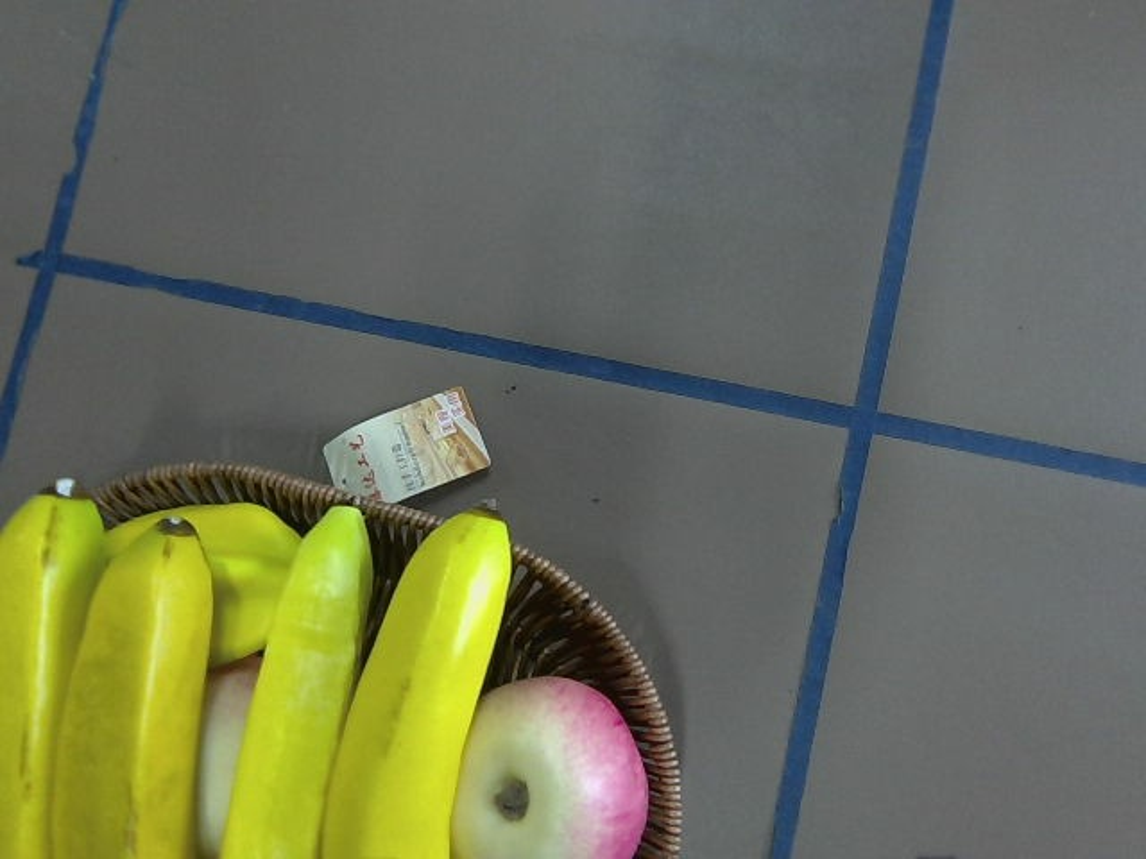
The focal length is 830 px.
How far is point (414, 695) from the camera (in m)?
0.273
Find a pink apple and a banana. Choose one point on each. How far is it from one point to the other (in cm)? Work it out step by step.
Pink apple: pixel (550, 782), depth ≈ 28.2 cm
Banana: pixel (419, 684), depth ≈ 27.4 cm
Offset across the image ≈ 5.6 cm
Depth offset = 28.2 − 27.4 = 0.8 cm
Distance = √(offset across the image² + depth offset²) = √(5.6² + 0.8²) = 5.7 cm
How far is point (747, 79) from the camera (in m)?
0.388
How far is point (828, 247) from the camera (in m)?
0.378
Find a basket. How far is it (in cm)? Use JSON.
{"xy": [559, 630], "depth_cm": 34.6}
